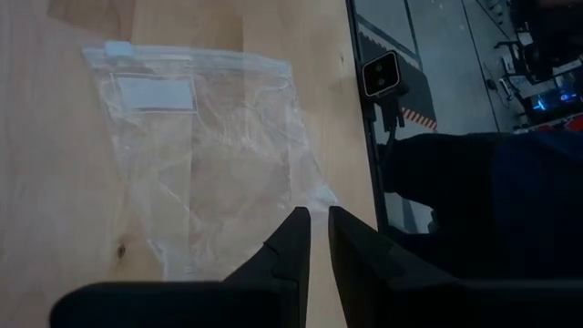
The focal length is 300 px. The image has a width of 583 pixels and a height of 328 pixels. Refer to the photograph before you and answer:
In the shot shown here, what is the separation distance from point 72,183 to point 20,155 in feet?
0.083

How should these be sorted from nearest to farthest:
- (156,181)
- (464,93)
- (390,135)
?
(156,181)
(390,135)
(464,93)

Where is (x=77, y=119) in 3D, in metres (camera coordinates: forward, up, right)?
(0.164, 0.026, -0.121)

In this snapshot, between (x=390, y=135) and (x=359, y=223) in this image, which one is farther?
(x=390, y=135)

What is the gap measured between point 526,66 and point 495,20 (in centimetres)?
94.5

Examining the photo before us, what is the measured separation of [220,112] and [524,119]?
4935mm

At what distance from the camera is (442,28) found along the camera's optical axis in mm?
3007

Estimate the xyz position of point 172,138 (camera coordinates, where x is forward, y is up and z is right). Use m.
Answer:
(0.196, 0.019, -0.080)

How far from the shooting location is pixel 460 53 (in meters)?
3.217

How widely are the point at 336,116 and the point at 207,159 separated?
0.161m

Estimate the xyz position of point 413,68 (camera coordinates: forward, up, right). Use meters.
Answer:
(2.274, 0.758, 0.927)

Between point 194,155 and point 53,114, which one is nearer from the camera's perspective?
point 53,114

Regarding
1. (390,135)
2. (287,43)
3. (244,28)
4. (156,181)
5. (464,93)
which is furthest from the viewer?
(464,93)

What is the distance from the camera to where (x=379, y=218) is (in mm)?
321

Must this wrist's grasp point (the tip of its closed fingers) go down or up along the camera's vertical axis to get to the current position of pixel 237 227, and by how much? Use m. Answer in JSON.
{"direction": "down", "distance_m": 0.024}

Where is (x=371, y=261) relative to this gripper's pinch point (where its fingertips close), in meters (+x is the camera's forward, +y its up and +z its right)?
(-0.043, -0.002, 0.007)

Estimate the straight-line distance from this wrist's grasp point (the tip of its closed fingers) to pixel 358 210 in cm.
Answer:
20.2

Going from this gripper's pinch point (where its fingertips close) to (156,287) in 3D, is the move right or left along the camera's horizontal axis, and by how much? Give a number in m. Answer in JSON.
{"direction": "left", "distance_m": 0.027}

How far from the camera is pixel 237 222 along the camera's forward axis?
8.29 inches

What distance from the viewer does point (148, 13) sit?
0.207 m

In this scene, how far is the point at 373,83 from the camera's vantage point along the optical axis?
0.347 meters

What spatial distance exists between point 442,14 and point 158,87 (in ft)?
12.367

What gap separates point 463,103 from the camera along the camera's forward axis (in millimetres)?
2844

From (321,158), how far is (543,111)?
476.2 cm

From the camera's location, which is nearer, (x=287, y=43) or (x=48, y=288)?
(x=48, y=288)

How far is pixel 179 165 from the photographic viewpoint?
19.5cm

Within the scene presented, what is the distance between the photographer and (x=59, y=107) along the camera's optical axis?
159 millimetres
